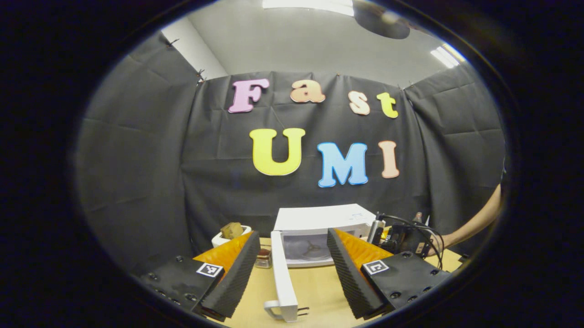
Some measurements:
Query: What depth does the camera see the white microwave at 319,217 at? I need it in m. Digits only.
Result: 0.562
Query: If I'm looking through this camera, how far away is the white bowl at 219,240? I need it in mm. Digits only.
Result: 483
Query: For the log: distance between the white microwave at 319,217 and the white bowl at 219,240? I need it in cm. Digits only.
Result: 44.2
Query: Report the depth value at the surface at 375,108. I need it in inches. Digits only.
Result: 37.2
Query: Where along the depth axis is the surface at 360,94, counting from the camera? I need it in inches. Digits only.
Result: 37.8
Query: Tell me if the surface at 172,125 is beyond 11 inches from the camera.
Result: yes
